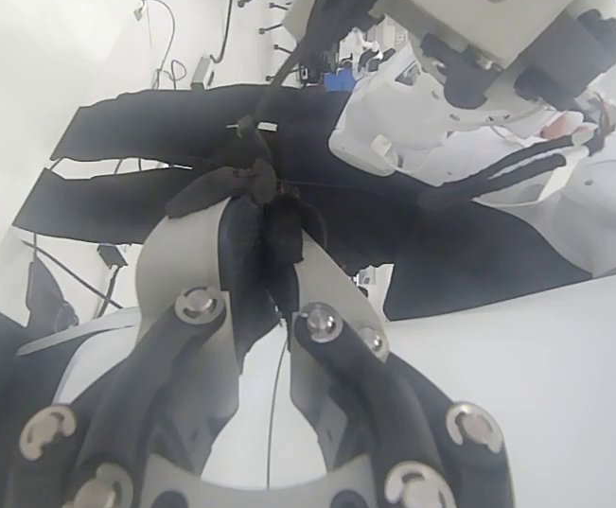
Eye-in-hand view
Q: Does the camera see the point at (x=315, y=253) from a shorter distance than the point at (x=536, y=419)?
A. Yes B. No
A: A
Q: Work out how far the point at (x=139, y=46) is from the point at (x=1, y=28).
A. 170.2 cm B. 358.9 cm
A: A
Q: Camera distance of the point at (x=1, y=28)?
A. 60.3 cm B. 29.3 cm
A: B
Q: Depth of the point at (x=220, y=461) from the viewer?
A. 16.3 cm B. 8.3 cm C. 31.9 cm
A: C
Q: Is the point at (x=139, y=46) located more distant from the camera compared to the point at (x=495, y=375)?
A. Yes B. No
A: A
Q: What distance is the point at (x=354, y=379) from the camera at?
A. 1.9 cm B. 8.2 cm C. 3.9 cm
A: B
Q: What is the direct line distance between the point at (x=315, y=253) and the point at (x=536, y=419)?
A. 47.2 cm B. 24.4 cm
A: B
